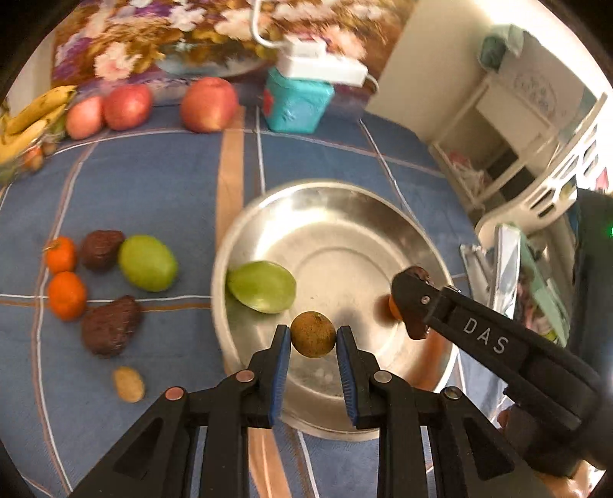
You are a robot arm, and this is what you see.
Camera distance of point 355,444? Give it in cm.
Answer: roughly 15.4 cm
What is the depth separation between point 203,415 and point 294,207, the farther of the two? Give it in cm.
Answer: roughly 15.2 cm
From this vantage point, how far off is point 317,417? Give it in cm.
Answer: roughly 13.9 cm
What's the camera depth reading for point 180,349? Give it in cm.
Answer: roughly 14.8 cm
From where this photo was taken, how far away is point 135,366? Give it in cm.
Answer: roughly 12.8 cm
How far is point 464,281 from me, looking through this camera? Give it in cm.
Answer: roughly 28.5 cm
